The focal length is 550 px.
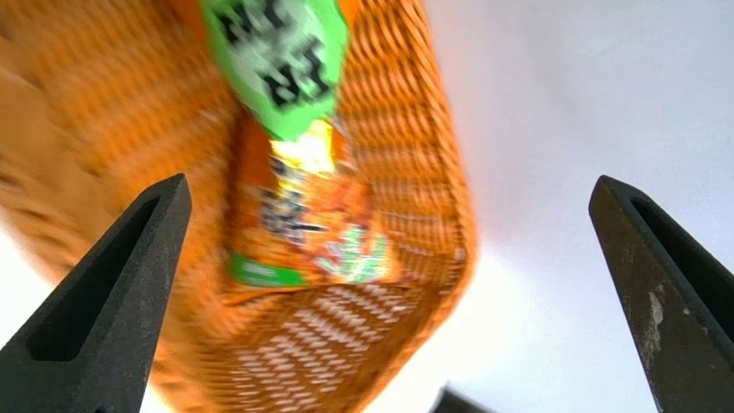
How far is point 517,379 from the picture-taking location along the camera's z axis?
45.3 centimetres

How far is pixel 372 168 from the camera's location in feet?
1.089

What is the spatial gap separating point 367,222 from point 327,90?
69 millimetres

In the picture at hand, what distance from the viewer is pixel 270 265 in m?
0.270

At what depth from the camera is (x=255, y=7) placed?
214 millimetres

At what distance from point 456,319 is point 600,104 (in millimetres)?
227

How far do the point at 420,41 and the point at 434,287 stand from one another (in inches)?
5.81

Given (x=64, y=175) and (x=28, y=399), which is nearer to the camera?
(x=28, y=399)

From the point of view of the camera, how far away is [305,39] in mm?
217

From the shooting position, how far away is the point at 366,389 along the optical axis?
0.296 meters

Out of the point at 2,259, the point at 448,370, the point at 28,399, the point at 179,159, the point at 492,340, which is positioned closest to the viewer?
the point at 28,399

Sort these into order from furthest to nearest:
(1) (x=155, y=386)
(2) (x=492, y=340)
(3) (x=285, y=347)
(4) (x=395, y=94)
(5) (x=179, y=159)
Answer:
1. (2) (x=492, y=340)
2. (3) (x=285, y=347)
3. (4) (x=395, y=94)
4. (5) (x=179, y=159)
5. (1) (x=155, y=386)

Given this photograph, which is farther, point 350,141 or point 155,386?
point 350,141

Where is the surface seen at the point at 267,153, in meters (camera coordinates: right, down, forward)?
(-0.044, -0.023, 0.240)

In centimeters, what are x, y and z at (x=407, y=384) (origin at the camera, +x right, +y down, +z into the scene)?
(3.5, 15.6, 47.9)

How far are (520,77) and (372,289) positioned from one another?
0.154 meters

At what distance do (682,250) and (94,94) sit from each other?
0.775ft

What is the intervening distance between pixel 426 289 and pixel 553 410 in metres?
0.195

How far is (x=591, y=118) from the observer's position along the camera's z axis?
0.298 metres

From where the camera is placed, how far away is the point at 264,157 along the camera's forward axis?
0.244 m

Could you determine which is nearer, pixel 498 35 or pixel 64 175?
pixel 64 175

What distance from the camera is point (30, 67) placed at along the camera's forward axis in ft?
0.731

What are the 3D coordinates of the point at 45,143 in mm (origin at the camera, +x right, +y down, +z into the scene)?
(-128, -25, 213)
